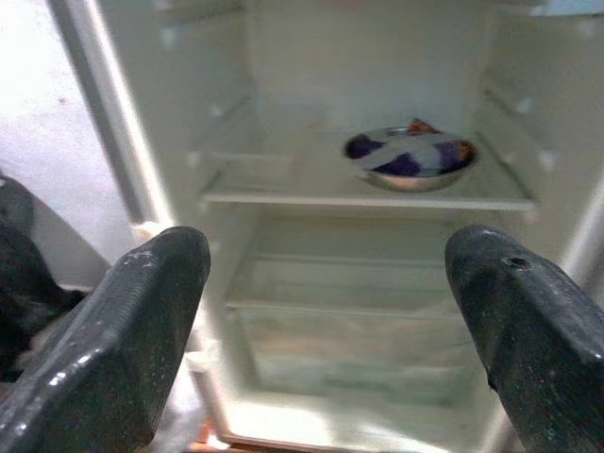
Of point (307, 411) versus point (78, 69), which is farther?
point (307, 411)

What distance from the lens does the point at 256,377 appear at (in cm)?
67.2

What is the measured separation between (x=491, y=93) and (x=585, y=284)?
31.0cm

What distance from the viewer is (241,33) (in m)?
0.562

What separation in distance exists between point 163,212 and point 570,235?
0.389 metres

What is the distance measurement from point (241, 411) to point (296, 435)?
10.0 centimetres

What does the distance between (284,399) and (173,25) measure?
58.8 centimetres

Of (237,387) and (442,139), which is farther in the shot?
(237,387)

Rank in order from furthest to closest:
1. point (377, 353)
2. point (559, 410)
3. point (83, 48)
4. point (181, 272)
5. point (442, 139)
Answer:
point (377, 353), point (442, 139), point (83, 48), point (181, 272), point (559, 410)

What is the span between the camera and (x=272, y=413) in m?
0.651

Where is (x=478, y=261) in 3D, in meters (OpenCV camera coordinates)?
(0.038, 0.008, 0.083)

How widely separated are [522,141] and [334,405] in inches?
19.64

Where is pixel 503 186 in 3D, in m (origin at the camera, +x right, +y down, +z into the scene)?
(0.229, -0.046, 0.437)

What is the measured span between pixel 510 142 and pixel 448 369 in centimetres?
34.9

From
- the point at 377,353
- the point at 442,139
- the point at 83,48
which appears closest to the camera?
the point at 83,48

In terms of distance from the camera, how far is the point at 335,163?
47.4 centimetres

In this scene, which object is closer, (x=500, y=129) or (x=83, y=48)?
(x=83, y=48)

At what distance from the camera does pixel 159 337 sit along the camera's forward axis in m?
0.071

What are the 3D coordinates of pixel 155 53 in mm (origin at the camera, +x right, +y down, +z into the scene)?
(-142, -166, 366)

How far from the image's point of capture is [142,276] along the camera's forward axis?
6.9 cm

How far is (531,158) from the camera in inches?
16.14

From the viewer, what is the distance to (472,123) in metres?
0.590

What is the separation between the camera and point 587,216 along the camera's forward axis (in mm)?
317
